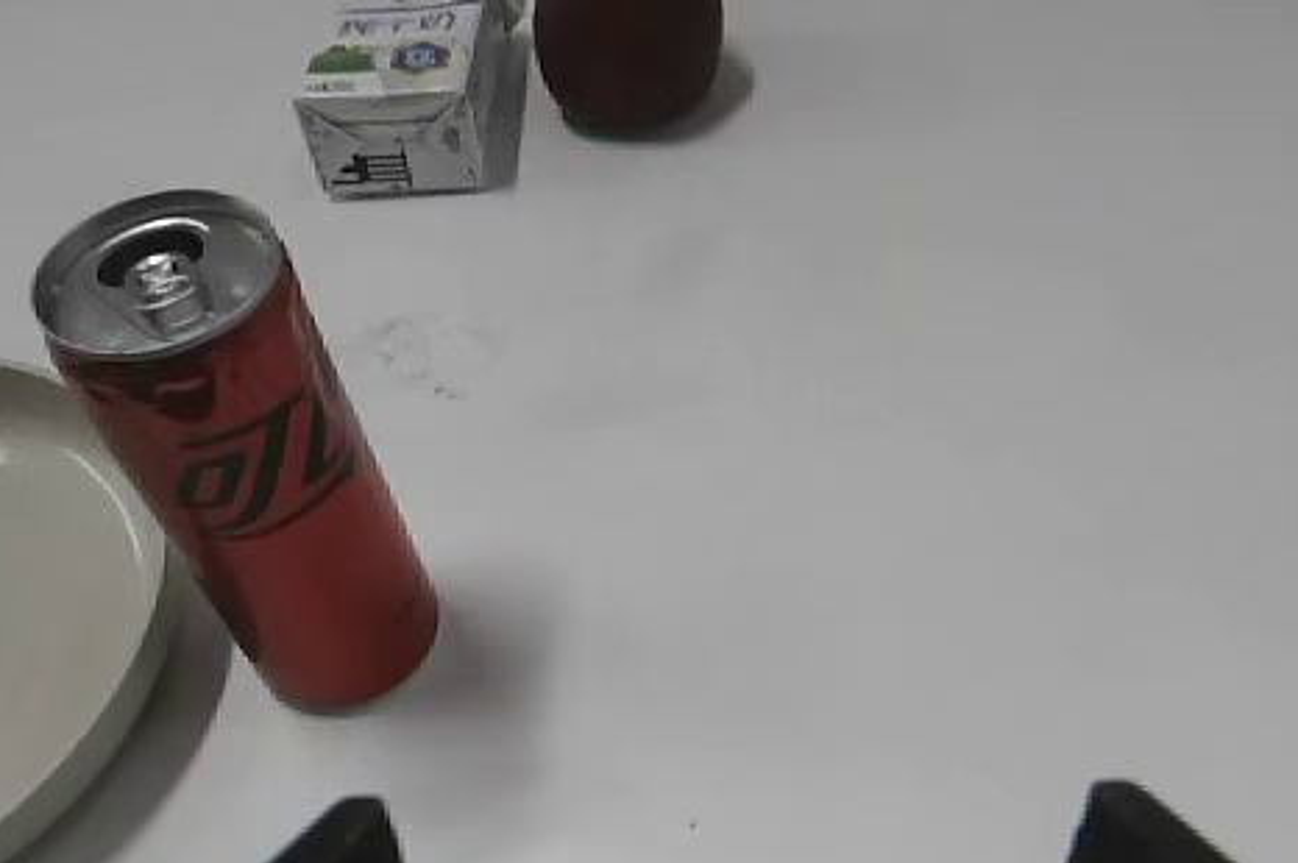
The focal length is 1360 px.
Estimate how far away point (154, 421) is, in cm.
29.5
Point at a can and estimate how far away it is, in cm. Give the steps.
Pixel: (246, 460)
Endpoints: (142, 497), (351, 406)
Apparent size = √((351 - 142)² + (497 - 406)²) = 228 px
Actual size ≈ 5.2 cm
Depth = focal length × actual size / apparent size = 1360 × 5.2 / 228 = 31.0 cm
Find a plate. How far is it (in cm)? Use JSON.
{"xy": [123, 574], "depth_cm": 41.4}
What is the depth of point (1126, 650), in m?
0.38
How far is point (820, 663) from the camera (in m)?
0.39
